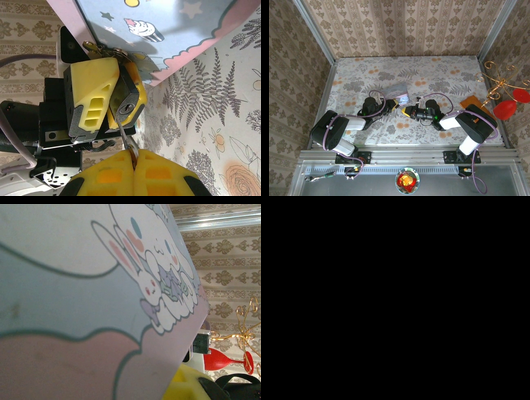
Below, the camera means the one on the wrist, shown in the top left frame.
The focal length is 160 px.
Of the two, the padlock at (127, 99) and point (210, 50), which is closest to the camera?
the padlock at (127, 99)
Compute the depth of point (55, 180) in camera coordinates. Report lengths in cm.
about 24.1 centimetres
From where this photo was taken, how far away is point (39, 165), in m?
about 0.239 metres
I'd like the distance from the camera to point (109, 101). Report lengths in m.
about 0.118 metres
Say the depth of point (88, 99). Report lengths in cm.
about 10.5 centimetres
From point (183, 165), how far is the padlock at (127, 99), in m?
about 0.181 metres
